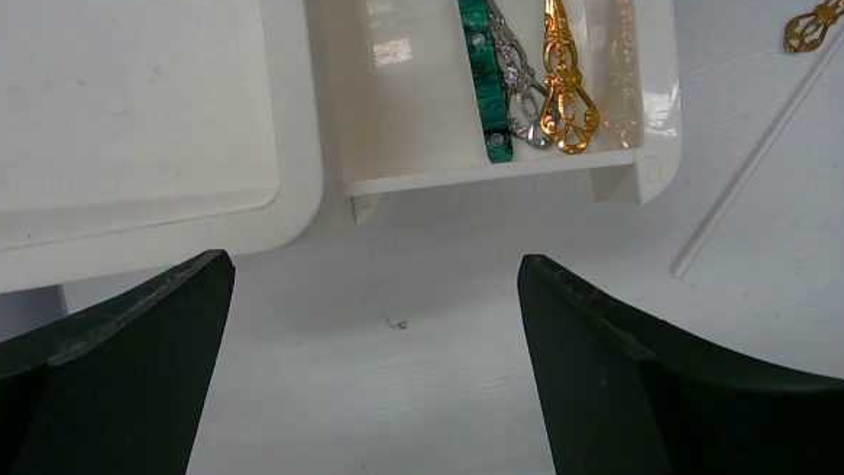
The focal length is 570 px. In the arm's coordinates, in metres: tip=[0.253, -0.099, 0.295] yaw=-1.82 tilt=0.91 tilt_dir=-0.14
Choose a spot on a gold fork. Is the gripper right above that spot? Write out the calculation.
Gold fork: pixel (569, 133)
Spot straight below the gripper: (443, 229)
Gap right in the picture ≈ 0.069 m
Gap up in the picture ≈ 0.050 m
Picture right, in the arm's axes = (cos(yaw), sin(yaw)) = (cos(-1.82), sin(-1.82)) = (-0.247, -0.969)
Picture up, in the arm's axes = (-sin(yaw), cos(yaw)) = (0.969, -0.247)
Move = gap right × picture right + gap up × picture up = 0.069 × (-0.247, -0.969) + 0.050 × (0.969, -0.247) = (0.031, -0.079) m
Target = tip + move = (0.253, -0.099) + (0.031, -0.079) = (0.284, -0.178) m
Length of the move = √(0.031² + (-0.079)²) = 0.085 m
Lined up (within 0.02 m)? 0.085 ≥ 0.02, so no
